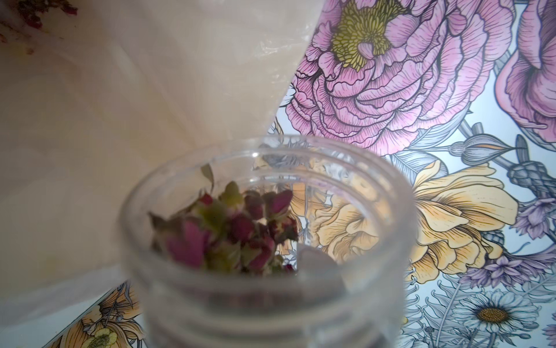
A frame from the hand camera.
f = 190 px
Report the depth value at point (459,139). 0.313 metres
Seen from the camera, which is farther off, point (397,17) or point (408,154)? point (408,154)
what depth is point (488,201) at 0.333 metres
